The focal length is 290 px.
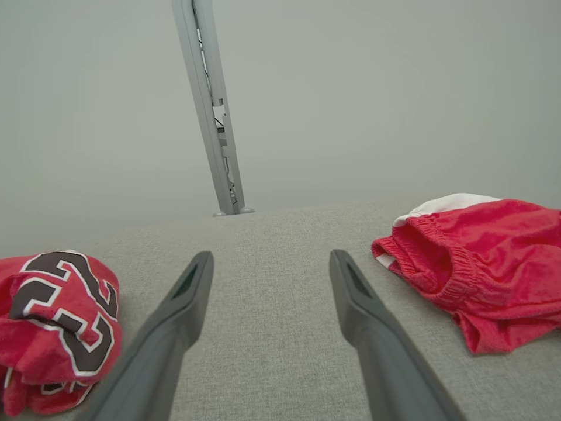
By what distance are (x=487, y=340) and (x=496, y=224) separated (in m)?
0.128

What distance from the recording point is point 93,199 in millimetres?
700

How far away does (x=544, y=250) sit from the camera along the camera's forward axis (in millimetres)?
226

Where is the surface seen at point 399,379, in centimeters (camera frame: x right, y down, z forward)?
(2.5, 3.6, 5.8)

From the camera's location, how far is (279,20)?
22.89 inches

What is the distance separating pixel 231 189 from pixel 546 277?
0.627 meters

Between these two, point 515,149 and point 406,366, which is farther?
point 515,149

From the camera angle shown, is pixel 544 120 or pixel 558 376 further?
pixel 544 120

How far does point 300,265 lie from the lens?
30.0cm

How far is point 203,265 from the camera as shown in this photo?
0.092 m

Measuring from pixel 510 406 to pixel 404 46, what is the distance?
64.4cm

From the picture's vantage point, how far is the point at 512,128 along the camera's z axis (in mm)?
699

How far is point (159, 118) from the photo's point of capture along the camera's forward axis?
25.06 inches

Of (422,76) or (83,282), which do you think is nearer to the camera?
(83,282)

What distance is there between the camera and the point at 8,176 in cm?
65.6

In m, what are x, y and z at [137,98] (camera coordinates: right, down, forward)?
(-0.305, -0.237, 0.615)

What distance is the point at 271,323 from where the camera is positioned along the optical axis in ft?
0.761

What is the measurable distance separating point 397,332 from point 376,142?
0.686 meters

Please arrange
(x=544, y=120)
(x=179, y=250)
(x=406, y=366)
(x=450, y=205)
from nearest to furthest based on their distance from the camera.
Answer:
1. (x=406, y=366)
2. (x=450, y=205)
3. (x=179, y=250)
4. (x=544, y=120)

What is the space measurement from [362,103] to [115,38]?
20.42 inches

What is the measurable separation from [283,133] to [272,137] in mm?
27

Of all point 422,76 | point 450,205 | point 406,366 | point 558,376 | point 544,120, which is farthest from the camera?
point 544,120

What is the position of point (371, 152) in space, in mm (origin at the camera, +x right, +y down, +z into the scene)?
(216, -137, 710)
